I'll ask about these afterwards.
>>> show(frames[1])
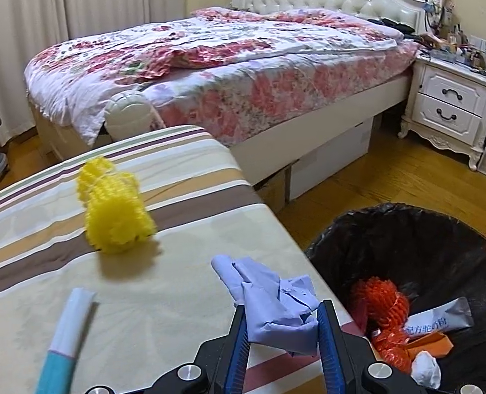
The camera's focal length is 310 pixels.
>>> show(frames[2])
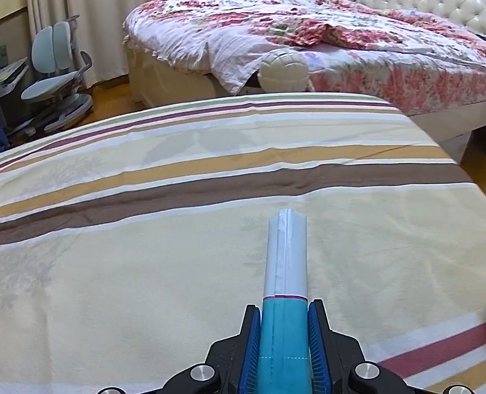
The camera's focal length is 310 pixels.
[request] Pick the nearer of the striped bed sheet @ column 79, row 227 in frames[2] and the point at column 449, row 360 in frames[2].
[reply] point at column 449, row 360 in frames[2]
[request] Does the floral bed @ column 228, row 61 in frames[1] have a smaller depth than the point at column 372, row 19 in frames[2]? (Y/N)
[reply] Y
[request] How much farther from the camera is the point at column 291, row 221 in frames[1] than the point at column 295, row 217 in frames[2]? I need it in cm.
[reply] 101.1
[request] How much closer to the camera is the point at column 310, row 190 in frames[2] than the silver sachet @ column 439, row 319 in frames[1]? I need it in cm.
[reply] 7.4
